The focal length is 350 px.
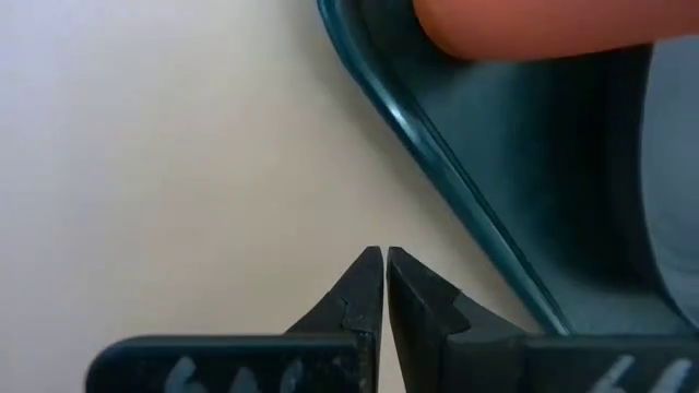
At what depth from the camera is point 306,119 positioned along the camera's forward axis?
145 mm

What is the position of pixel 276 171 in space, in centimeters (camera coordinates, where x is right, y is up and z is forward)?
(-3.1, 1.1, 14.6)

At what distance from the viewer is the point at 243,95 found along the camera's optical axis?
13.7 centimetres

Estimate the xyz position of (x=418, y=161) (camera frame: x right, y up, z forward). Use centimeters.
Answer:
(2.9, 1.7, 15.2)

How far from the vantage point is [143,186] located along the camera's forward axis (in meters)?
0.132

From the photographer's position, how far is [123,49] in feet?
0.408

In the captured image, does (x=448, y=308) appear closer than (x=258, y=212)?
Yes

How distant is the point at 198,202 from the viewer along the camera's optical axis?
13.9cm

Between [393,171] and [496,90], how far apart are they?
0.205 ft

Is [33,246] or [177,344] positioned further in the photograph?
[33,246]

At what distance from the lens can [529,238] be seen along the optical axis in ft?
0.603

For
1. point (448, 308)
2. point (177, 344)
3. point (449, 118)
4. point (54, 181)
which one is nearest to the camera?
point (177, 344)

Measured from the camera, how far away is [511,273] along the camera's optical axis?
17.8cm

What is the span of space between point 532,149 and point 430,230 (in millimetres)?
66

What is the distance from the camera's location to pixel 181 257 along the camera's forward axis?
0.140 meters

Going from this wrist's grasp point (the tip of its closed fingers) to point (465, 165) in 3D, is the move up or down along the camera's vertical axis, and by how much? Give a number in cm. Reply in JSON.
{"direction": "up", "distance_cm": 3.5}

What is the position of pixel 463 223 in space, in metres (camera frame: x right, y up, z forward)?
(0.053, -0.011, 0.169)

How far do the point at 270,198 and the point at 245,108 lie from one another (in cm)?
3.7

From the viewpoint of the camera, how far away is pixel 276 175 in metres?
0.146

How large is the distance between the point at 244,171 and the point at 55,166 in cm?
6.4

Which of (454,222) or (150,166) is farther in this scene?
(454,222)

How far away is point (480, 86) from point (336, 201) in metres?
0.085

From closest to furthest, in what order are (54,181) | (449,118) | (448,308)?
(448,308) < (54,181) < (449,118)

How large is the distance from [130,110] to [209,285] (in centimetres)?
7.4

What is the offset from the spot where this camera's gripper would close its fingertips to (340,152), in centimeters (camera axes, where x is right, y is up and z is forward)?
(-1.5, 3.9, 4.2)

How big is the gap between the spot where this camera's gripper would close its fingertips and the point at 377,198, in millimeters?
56

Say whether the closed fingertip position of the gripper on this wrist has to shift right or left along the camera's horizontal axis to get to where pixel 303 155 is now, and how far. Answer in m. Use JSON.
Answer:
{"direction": "left", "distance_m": 0.031}
